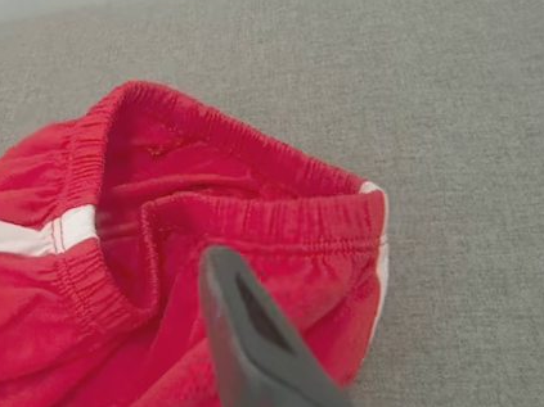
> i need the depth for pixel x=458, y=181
10.8 inches
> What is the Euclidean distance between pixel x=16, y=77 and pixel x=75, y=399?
9.0 inches
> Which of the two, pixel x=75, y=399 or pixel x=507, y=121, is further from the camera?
Pixel x=507, y=121
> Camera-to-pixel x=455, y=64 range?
12.7 inches
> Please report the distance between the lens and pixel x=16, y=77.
14.1 inches
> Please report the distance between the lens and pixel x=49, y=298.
7.8 inches
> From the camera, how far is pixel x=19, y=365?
7.6 inches
